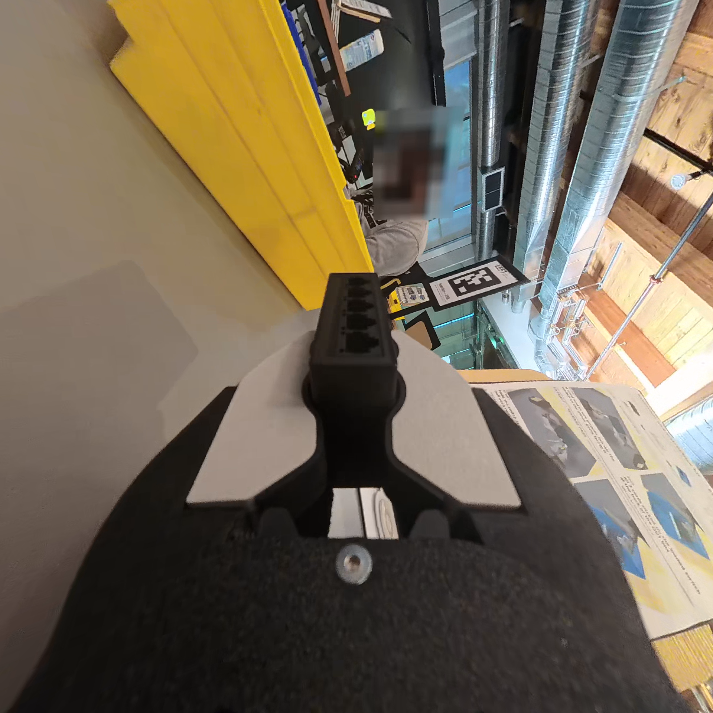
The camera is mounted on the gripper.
<question>Along the viewing direction, how far away is the spot at pixel (611, 240), in mm?</question>
<answer>3621</answer>
<question>Along the viewing direction, how far away is the spot at pixel (103, 407), in mm?</question>
<answer>118</answer>
<question>Along the viewing direction, how far away is the spot at pixel (698, 167), in mm?</question>
<answer>2451</answer>
<question>Along the viewing direction, how far away is the spot at pixel (260, 316), in mm?</question>
<answer>275</answer>
<question>Along the viewing direction, how far away is the spot at pixel (453, 2), in mm?</question>
<answer>3468</answer>
<question>Along the viewing direction, how far away is the spot at pixel (222, 218), in mm?</question>
<answer>264</answer>
